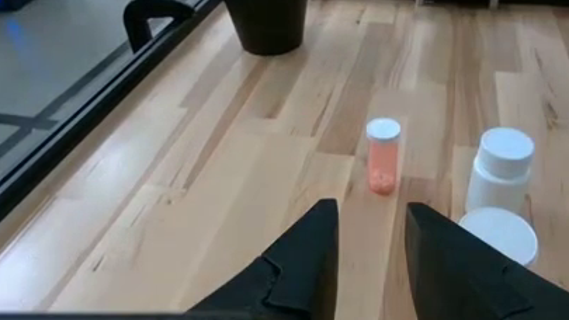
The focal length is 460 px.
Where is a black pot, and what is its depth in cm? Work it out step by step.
Pixel: (266, 3)
Edge pixels: (226, 4), (306, 4)
Size in the image = 306 - 226 = 80 px
True size ≈ 9.5 cm
Depth = focal length · true size / size in the image = 460 · 9.5 / 80 = 54.6 cm
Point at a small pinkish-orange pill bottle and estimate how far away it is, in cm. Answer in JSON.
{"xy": [384, 129], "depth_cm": 34.7}
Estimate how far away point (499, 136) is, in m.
0.32
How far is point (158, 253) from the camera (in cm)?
34.1
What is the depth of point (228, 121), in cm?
46.8
